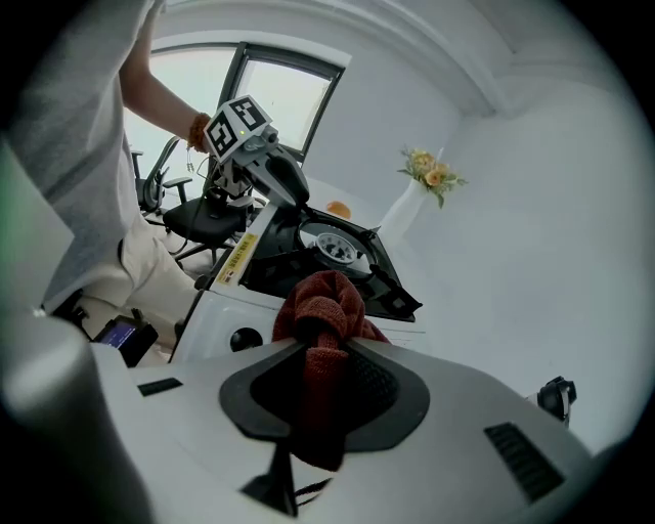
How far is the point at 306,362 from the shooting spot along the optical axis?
0.260ft

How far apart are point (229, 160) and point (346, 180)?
1209 mm

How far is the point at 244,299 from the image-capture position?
0.123 m

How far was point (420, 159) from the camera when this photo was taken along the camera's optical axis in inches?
15.37

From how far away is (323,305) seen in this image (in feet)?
0.342

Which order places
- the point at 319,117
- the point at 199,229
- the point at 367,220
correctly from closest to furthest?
the point at 367,220 < the point at 199,229 < the point at 319,117

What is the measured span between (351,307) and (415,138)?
60.45 inches

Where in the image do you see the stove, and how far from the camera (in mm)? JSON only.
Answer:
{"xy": [297, 268], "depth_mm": 171}

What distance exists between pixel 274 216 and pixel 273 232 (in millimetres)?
43

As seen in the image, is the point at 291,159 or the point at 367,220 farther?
the point at 367,220

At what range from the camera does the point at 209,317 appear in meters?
0.099

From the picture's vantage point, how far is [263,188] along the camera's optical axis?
22.5 cm

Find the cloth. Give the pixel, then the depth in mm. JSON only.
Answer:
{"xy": [321, 297], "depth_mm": 110}

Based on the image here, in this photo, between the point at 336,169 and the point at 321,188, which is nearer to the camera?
the point at 321,188

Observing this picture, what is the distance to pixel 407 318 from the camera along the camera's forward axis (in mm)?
180

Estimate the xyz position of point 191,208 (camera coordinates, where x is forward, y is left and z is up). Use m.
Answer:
(0.868, 0.946, 0.368)

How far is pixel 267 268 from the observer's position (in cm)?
15.4

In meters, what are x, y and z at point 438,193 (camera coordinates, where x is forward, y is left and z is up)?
(0.375, -0.335, 0.195)

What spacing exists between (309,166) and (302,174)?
1.077 m
